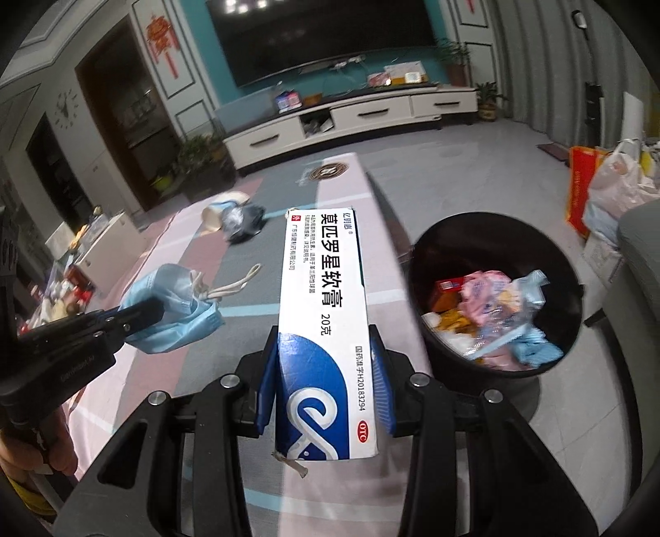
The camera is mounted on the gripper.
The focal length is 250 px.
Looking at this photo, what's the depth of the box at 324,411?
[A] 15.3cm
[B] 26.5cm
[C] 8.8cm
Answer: [C]
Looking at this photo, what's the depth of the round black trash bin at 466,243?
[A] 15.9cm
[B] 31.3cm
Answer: [B]
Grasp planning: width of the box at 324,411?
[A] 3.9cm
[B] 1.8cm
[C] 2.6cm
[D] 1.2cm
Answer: [A]
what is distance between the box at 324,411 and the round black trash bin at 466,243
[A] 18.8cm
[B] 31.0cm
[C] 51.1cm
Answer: [B]
